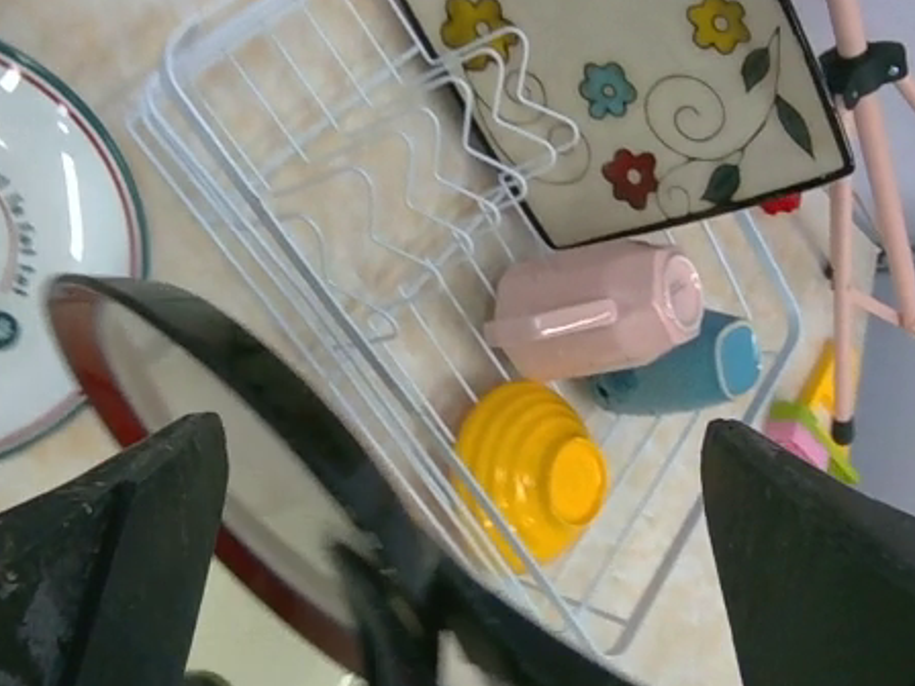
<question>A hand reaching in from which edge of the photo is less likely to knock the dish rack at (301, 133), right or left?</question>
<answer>Right.</answer>
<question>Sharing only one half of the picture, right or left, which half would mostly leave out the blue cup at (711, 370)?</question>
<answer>Left.</answer>
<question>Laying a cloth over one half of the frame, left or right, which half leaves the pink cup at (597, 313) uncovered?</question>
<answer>Left.</answer>
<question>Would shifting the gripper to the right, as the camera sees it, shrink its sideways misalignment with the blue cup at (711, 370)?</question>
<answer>Yes.</answer>
